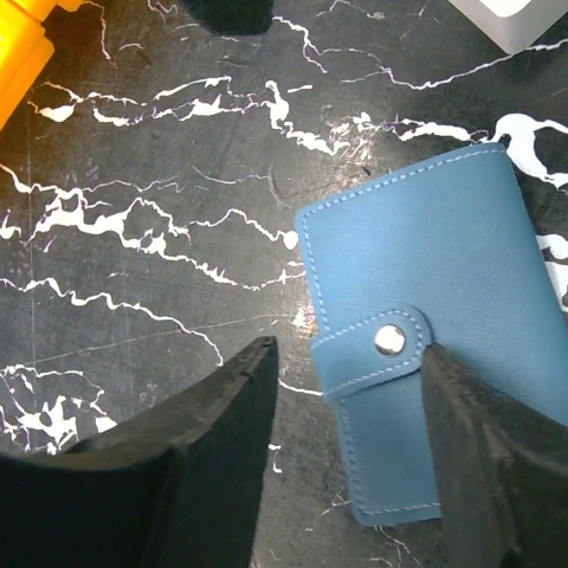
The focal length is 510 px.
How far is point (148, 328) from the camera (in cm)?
22.6
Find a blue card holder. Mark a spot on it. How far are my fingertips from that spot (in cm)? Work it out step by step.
Where the fingertips would meet: pixel (348, 350), depth ~ 14.9 cm
Blue card holder: pixel (426, 269), depth ~ 15.5 cm
Ahead = object depth - fingertip depth = 15.5 - 14.9 = 0.6 cm
Right of the fingertips ~ 2.4 cm
Down from the fingertips ~ -2.4 cm
Total distance = sqrt(ahead**2 + right**2 + down**2) = sqrt(0.6**2 + 2.4**2 + (-2.4)**2) = 3.4 cm
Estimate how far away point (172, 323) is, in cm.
22.1
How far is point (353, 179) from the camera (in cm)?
19.6
